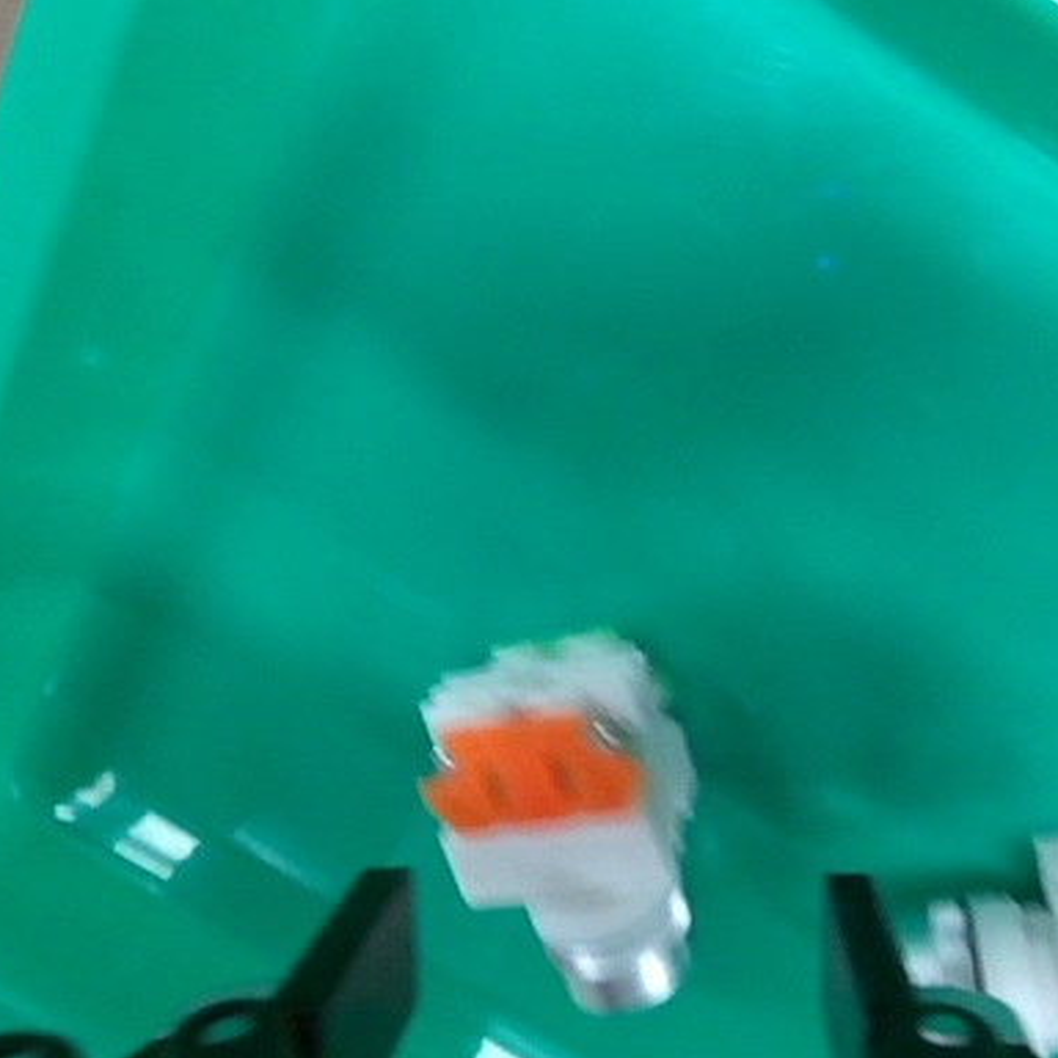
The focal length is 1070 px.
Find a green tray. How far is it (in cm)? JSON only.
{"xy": [819, 271], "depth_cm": 16.3}
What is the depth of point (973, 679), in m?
0.183
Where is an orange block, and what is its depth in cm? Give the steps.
Location: (530, 767)
Edge pixels: (419, 784), (624, 757)
Size in the image = √((624 - 419)² + (784 - 757)²) = 207 px
True size ≈ 3.5 cm
Depth = focal length · true size / size in the image = 1070 · 3.5 / 207 = 18.1 cm
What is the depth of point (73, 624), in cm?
20.0
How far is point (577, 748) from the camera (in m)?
0.167
